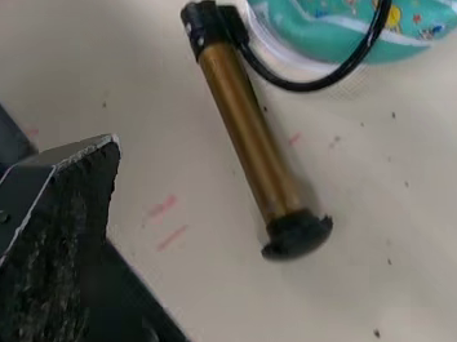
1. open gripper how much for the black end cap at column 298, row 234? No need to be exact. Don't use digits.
One inch.
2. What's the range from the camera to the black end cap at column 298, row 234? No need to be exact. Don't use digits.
Eleven inches.
